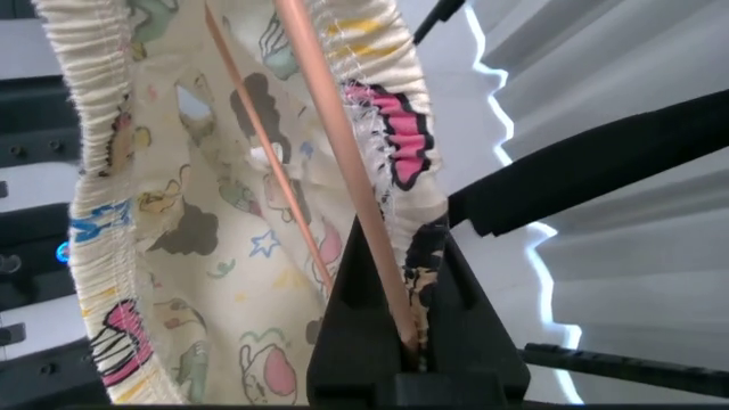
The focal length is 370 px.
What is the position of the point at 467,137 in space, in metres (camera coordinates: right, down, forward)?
(0.362, -0.235, 1.263)

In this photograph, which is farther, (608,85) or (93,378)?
(608,85)

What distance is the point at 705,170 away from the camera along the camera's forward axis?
0.793 metres

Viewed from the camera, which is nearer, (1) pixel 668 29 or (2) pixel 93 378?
(2) pixel 93 378

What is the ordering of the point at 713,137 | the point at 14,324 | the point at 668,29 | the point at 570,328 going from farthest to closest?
the point at 570,328, the point at 668,29, the point at 713,137, the point at 14,324

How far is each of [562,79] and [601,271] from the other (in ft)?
1.843

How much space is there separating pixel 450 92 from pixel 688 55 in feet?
2.162

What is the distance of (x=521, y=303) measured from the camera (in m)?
1.226

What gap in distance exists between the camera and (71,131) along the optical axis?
299 mm

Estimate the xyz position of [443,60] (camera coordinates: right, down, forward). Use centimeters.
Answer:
(29.1, -51.7, 130.8)

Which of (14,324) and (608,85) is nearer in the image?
(14,324)

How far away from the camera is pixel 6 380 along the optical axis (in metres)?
0.256

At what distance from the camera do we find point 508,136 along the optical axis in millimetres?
1210

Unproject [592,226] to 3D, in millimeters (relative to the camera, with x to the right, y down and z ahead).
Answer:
(682, 62, 1073)

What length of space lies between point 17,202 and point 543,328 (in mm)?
1346

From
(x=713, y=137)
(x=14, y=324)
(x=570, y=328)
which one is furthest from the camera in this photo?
(x=570, y=328)

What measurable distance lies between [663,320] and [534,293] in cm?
39.4

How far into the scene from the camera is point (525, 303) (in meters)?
1.229

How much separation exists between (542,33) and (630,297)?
783mm

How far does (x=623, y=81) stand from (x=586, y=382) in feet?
2.586

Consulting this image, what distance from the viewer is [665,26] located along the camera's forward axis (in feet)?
2.542

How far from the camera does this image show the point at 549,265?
1.211 m

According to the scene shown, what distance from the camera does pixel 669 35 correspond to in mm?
768
